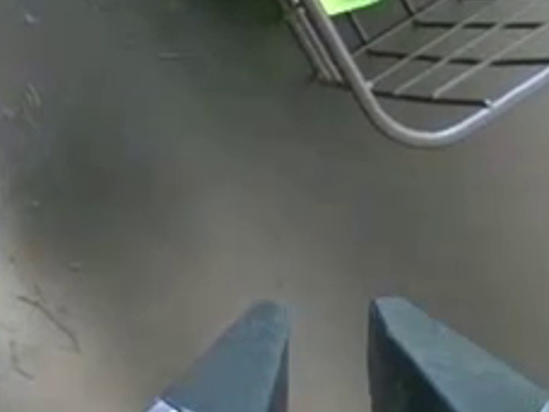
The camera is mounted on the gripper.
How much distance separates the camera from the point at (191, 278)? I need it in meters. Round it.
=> Approx. 0.33 meters
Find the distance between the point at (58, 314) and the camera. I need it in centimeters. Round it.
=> Approx. 32 centimeters
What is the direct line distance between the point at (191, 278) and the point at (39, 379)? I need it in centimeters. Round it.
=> Approx. 7 centimeters
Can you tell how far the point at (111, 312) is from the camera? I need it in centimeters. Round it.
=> Approx. 32 centimeters
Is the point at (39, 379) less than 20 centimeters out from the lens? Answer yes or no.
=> No
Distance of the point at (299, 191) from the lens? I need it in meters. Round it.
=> Approx. 0.34 meters
